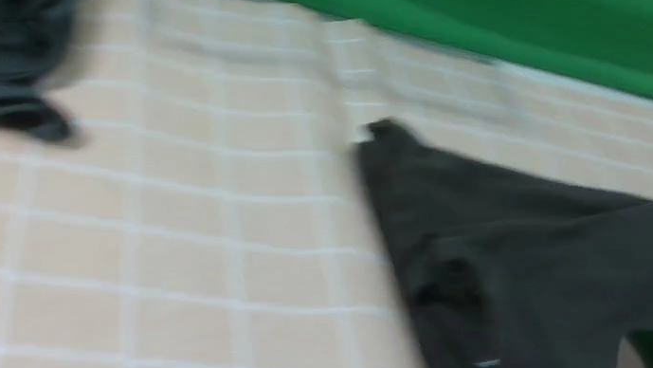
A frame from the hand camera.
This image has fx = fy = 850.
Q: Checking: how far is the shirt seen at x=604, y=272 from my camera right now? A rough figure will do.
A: About 46cm
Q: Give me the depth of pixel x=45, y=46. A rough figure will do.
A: About 48cm
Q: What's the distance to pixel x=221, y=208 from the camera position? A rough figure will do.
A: About 44cm
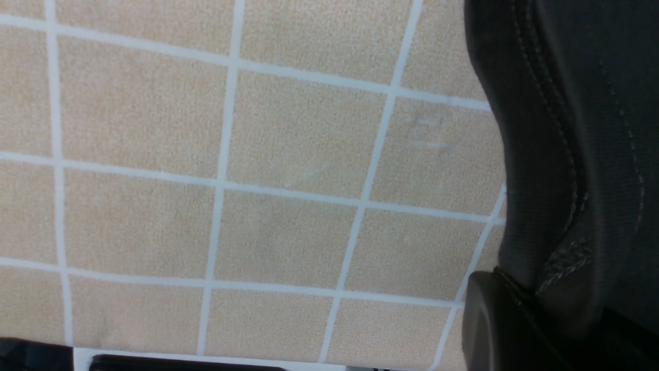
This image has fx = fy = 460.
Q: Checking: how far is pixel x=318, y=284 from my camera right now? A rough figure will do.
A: About 18cm
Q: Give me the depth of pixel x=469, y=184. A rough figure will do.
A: About 16cm
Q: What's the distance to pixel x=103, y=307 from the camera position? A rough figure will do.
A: About 17cm
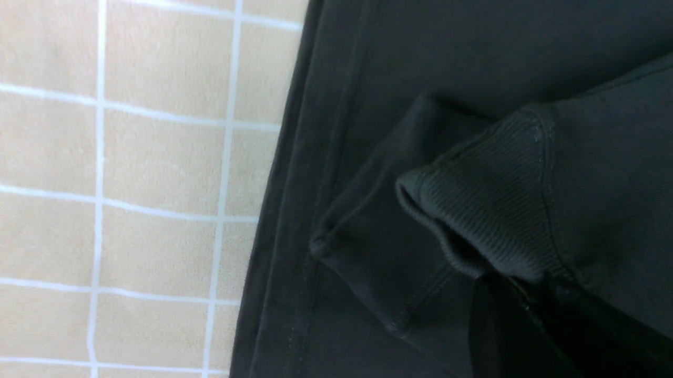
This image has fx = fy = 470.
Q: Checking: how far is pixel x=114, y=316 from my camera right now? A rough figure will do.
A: About 20cm
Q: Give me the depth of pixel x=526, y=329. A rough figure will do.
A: About 9cm
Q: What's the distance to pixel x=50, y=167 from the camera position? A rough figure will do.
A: About 18cm
